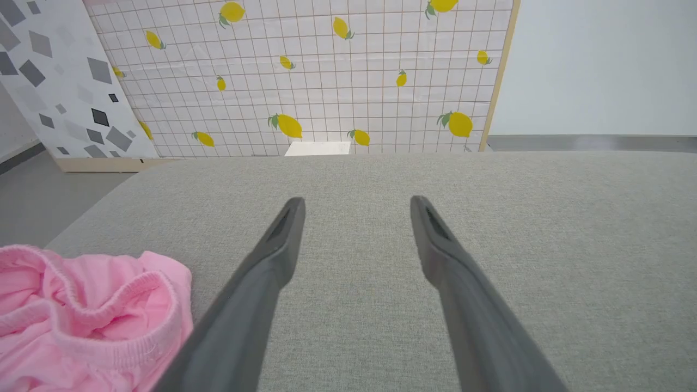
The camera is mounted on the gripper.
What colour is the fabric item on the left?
Pink
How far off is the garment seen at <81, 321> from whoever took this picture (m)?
Approximately 0.164 m
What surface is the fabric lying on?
It is lying on a flat, grey, textured surface.
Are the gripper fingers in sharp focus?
No, they look blurry
